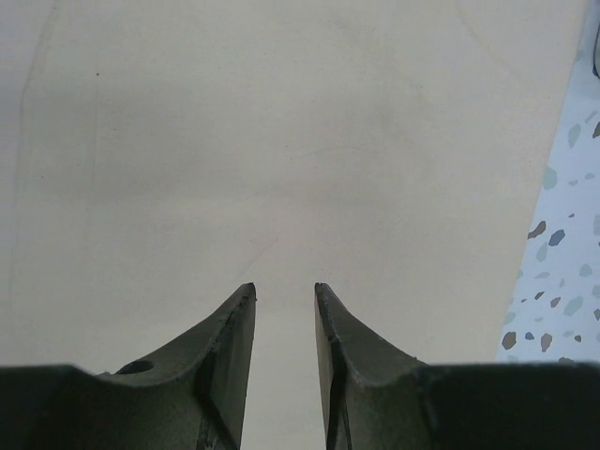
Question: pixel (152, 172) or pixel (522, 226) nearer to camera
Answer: Pixel (152, 172).

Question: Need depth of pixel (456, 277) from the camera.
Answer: 0.284m.

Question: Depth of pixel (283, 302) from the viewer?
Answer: 0.262m.

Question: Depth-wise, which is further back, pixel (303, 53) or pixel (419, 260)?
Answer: Pixel (419, 260).

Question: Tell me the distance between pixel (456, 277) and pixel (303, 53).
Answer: 0.197m.

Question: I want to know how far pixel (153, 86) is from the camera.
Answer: 0.203m.

